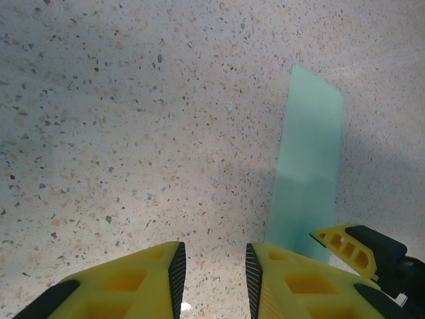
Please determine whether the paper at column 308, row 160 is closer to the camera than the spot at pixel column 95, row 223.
no

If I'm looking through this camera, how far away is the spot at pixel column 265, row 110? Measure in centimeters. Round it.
23 centimeters or so.

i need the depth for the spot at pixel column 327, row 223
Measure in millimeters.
Roughly 285 millimeters from the viewpoint.

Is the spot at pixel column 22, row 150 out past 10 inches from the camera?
no

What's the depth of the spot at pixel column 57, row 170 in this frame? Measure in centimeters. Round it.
Estimated at 13 centimeters.

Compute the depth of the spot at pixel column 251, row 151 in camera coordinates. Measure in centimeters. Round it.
22 centimeters from the camera.

